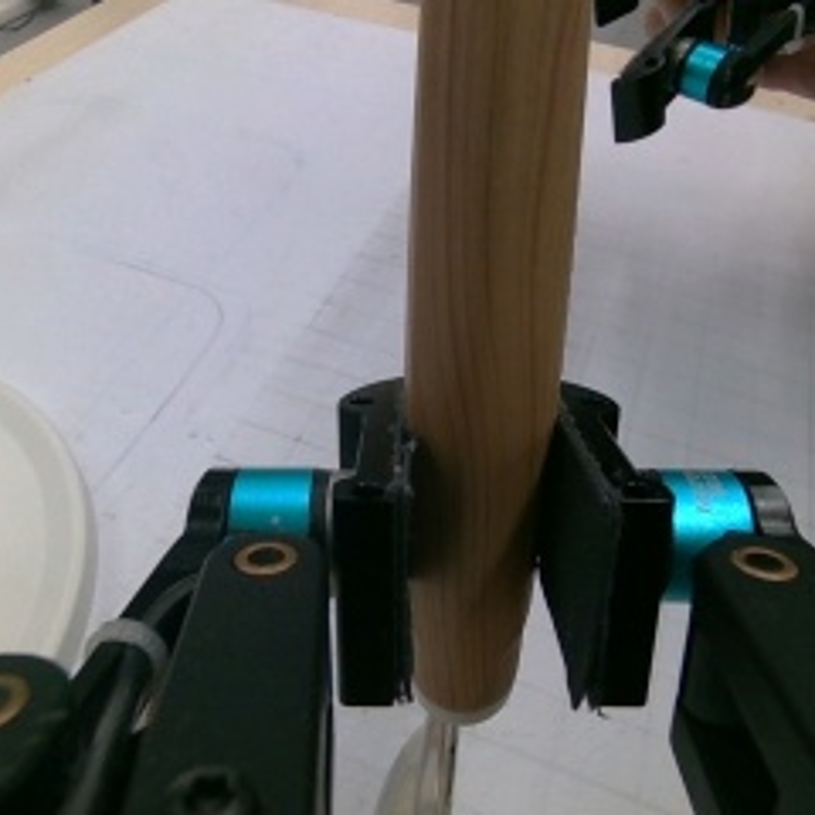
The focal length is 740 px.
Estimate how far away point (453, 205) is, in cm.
8.0
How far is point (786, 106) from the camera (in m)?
0.51
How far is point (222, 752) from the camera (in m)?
0.05
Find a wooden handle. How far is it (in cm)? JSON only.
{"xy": [504, 45], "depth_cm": 7.3}
